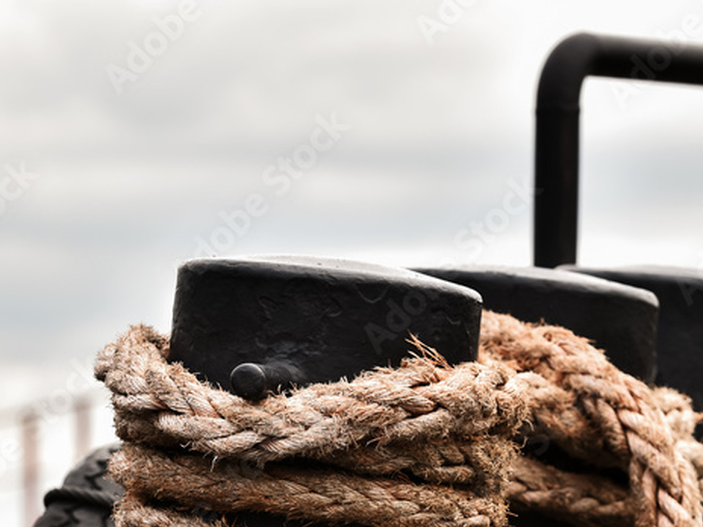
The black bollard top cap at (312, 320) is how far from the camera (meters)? 1.770 m
